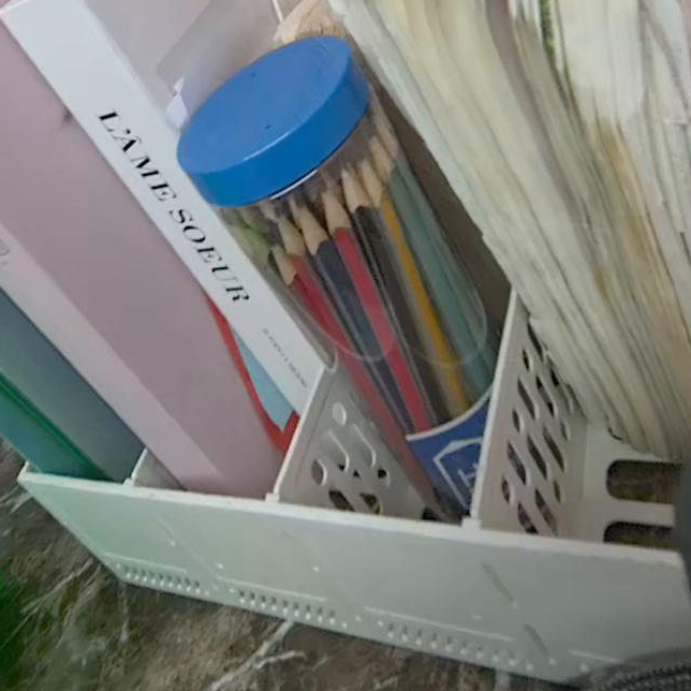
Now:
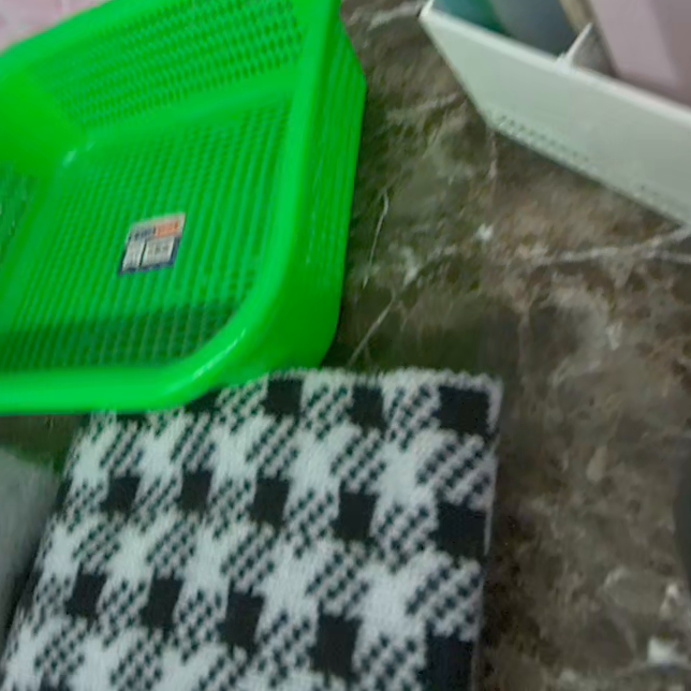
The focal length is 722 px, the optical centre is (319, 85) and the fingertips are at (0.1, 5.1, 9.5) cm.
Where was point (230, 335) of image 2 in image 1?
out of view
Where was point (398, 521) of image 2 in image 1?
out of view
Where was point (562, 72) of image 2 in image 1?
[128, 493]
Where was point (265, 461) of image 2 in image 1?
out of view
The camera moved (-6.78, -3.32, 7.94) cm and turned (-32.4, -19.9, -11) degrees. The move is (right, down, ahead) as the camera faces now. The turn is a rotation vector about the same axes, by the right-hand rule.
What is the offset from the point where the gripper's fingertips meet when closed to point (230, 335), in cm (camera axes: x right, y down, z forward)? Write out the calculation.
Same point in image 1: out of view, so can't triangulate
Depth by eye ≈ 28.9 cm
Right of the camera ≈ -3.6 cm
Down from the camera ≈ 9.3 cm
From the fingertips = (right, down, depth) - fingertips = (-3.6, 9.3, 28.9) - (0.1, 5.1, 9.5) = (-3.7, 4.2, 19.4) cm
Would closing now pinch that exact spot? no
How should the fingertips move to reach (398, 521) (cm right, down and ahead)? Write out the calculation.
Same point in image 1: out of view, so can't triangulate
Depth by eye ≈ 26.1 cm
Right of the camera ≈ 2.8 cm
Down from the camera ≈ 14.7 cm
From the fingertips = (right, down, depth) - fingertips = (2.8, 14.7, 26.1) - (0.1, 5.1, 9.5) = (2.7, 9.6, 16.6) cm
Would closing now pinch that exact spot? no
